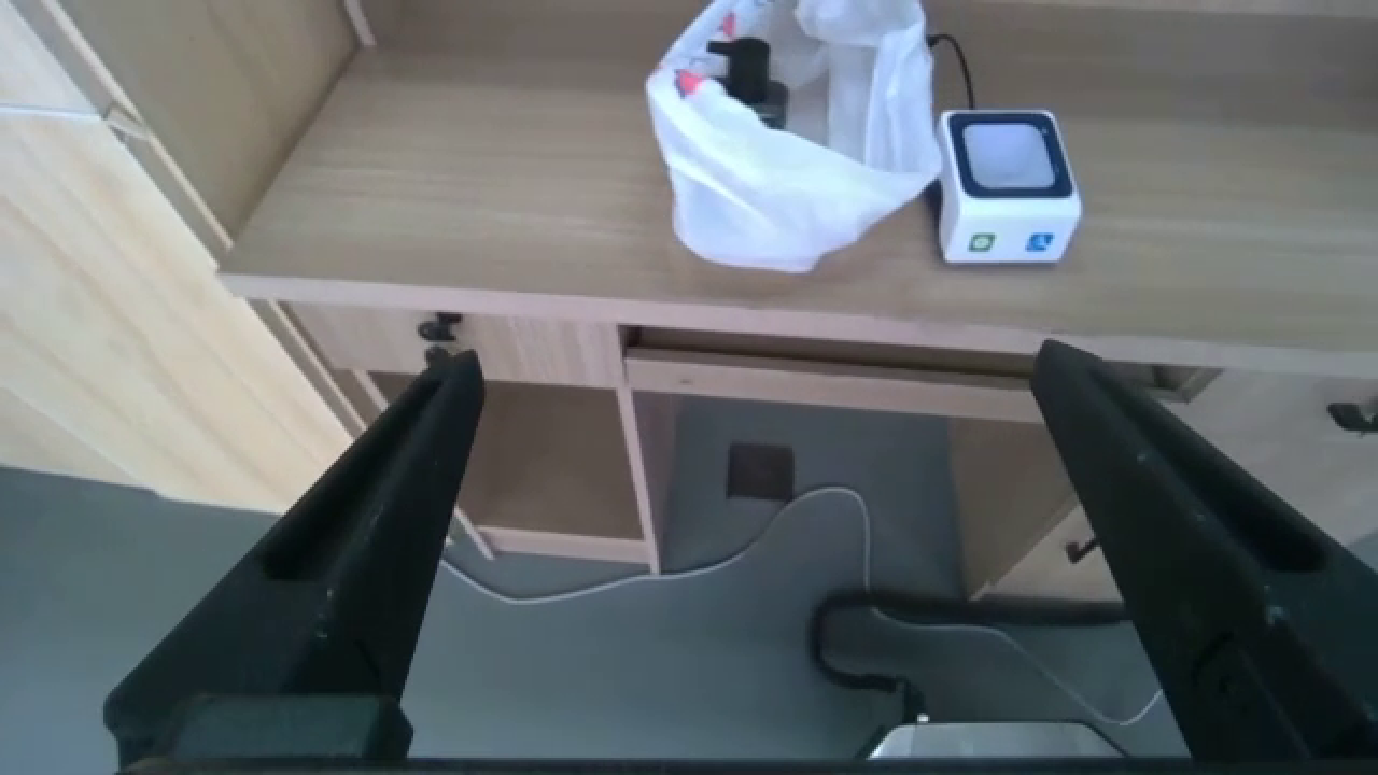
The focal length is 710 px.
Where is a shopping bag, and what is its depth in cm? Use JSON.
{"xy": [786, 149], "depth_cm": 44.8}
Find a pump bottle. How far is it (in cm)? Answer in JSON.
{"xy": [752, 63], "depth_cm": 46.8}
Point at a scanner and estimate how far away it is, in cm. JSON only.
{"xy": [1006, 184], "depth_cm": 50.0}
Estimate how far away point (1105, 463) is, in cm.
10.7
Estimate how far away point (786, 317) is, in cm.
50.7
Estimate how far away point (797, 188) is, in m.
0.465
